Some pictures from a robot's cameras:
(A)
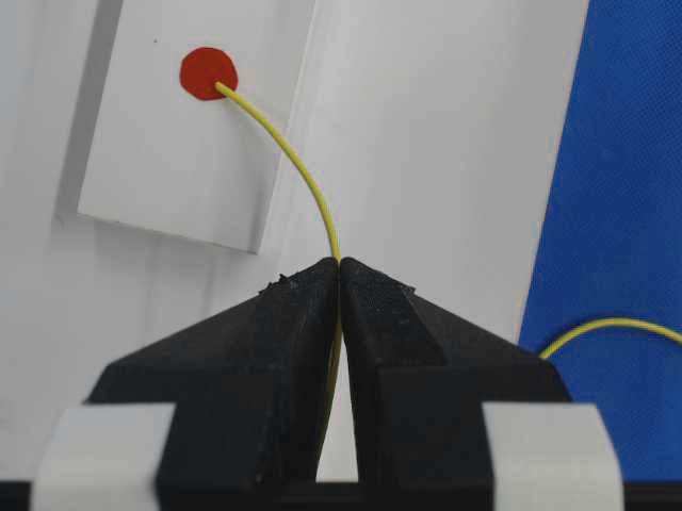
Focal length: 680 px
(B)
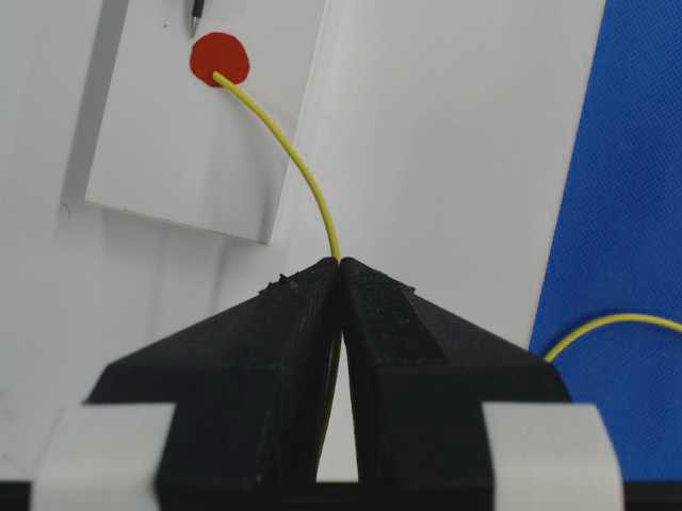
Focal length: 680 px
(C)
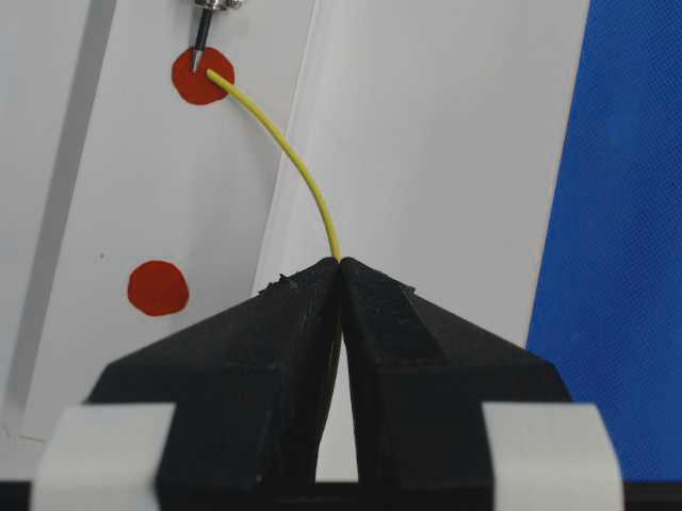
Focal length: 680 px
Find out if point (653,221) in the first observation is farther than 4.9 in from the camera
yes
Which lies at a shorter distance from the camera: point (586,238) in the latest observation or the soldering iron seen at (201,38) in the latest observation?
the soldering iron seen at (201,38) in the latest observation
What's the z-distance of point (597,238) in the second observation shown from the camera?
8.8 in
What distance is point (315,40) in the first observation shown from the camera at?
8.4 in
